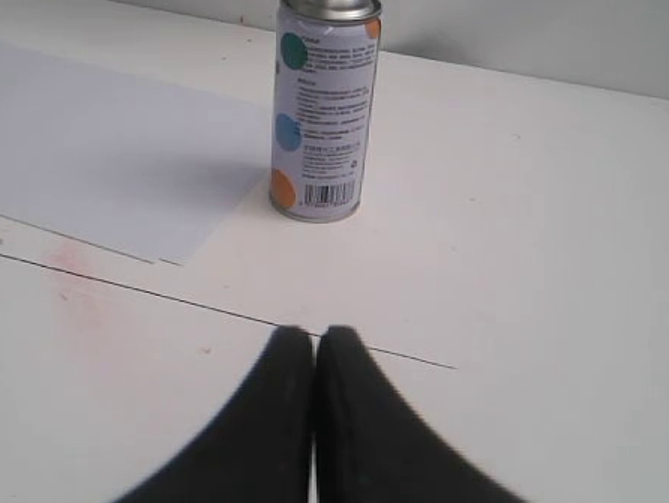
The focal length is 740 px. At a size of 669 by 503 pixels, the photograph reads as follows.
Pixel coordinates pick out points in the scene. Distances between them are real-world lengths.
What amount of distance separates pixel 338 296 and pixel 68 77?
34.2 cm

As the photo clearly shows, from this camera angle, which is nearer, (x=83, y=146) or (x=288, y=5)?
(x=288, y=5)

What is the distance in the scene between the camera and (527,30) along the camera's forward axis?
2.214 ft

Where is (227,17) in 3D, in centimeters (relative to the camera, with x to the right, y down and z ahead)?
(-10.9, -23.8, 73.7)

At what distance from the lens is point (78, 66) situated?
2.060ft

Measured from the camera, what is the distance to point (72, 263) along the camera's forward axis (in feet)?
1.382

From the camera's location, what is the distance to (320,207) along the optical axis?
462 mm

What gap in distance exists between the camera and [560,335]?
41.2cm

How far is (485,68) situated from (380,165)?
0.228m

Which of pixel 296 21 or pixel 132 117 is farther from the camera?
pixel 132 117

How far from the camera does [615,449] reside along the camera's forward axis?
0.354 metres

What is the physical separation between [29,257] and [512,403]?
276 mm

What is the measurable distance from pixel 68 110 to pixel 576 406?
16.56 inches

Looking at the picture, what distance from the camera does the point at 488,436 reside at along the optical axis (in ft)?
1.155

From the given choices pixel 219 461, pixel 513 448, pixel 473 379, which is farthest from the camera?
pixel 473 379

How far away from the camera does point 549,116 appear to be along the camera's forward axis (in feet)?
2.070

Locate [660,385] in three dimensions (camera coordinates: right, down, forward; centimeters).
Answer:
(16.5, 6.7, 39.0)

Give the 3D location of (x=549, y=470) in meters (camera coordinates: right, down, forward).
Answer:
(0.095, 0.097, 0.340)

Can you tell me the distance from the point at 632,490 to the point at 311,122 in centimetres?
24.5

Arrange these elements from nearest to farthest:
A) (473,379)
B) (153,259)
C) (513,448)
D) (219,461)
(219,461) < (513,448) < (473,379) < (153,259)

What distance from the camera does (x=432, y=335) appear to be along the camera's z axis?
0.402 meters

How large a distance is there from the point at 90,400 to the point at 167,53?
0.410m

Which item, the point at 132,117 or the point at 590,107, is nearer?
the point at 132,117
